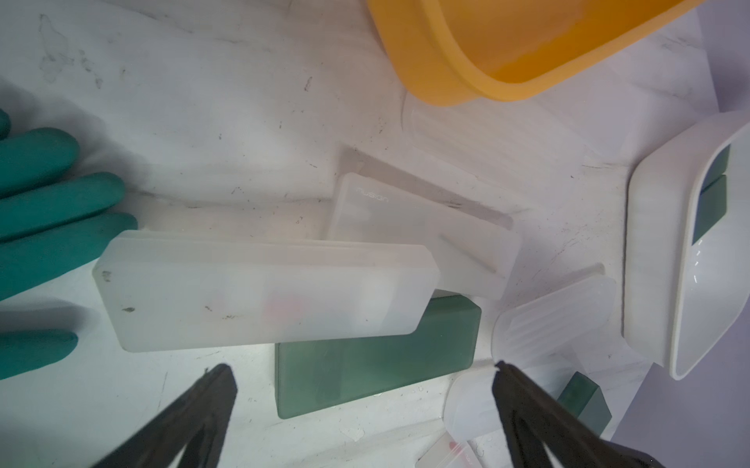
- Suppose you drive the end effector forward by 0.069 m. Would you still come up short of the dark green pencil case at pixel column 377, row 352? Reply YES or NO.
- YES.
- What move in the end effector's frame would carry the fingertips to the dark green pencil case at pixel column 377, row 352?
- Right: 0.007 m, then down: 0.104 m, then forward: 0.097 m.
